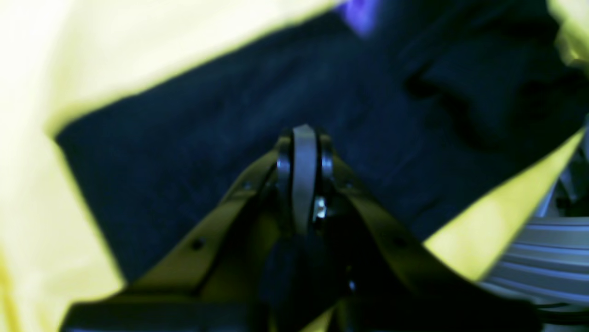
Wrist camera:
I'd like the distance from the camera to the spot at pixel column 279, row 72. Use cm.

19.4

how far away is the spot at pixel column 285, row 271 from the camera in this shot
Use cm.

16.3

How much farther from the viewer is the spot at pixel column 259, row 20 than the spot at pixel column 12, row 224 (cm)?

7.1

